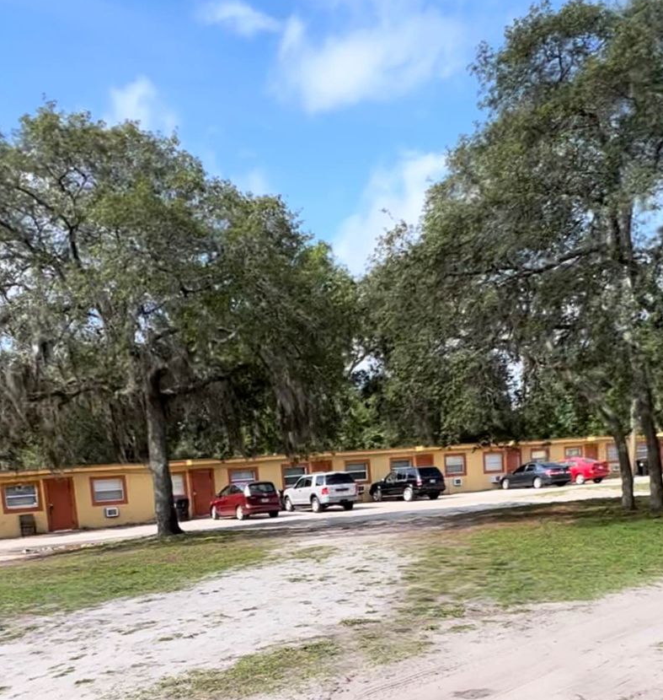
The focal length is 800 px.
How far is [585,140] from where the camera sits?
15272 mm

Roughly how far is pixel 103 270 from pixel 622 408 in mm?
11644

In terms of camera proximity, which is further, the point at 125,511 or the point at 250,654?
the point at 125,511

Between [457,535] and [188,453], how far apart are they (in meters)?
21.8

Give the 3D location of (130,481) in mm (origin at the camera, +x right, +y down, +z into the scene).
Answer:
(-8492, 5561, 33404)

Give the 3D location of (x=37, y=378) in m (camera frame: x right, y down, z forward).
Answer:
(-6.91, 0.66, 18.62)

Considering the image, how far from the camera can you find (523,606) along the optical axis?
27.0ft

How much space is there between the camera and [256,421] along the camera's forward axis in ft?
72.8

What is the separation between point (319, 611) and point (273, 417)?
13381 millimetres

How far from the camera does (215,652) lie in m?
6.94

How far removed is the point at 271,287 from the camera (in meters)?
17.5

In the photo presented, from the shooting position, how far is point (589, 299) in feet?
50.7

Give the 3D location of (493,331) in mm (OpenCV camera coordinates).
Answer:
(3529, -411, 17528)

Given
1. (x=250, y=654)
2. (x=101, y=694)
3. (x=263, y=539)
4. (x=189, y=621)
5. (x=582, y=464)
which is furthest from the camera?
(x=582, y=464)

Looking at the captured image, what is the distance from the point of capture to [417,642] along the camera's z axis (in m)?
6.89

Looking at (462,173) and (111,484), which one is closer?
(462,173)

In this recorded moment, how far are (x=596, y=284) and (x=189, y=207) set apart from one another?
869cm

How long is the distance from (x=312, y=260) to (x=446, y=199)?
4812 mm

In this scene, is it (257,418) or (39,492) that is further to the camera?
(39,492)

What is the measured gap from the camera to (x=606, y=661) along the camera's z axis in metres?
6.00

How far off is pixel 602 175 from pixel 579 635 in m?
10.0

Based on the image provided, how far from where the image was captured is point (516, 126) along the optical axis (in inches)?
613

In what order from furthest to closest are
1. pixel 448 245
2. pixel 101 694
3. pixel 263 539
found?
1. pixel 263 539
2. pixel 448 245
3. pixel 101 694
